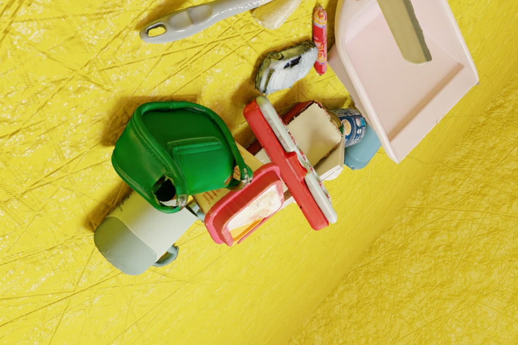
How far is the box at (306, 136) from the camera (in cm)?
76.7
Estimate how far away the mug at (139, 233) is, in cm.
63.0
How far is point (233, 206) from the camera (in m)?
0.597
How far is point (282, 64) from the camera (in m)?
0.665
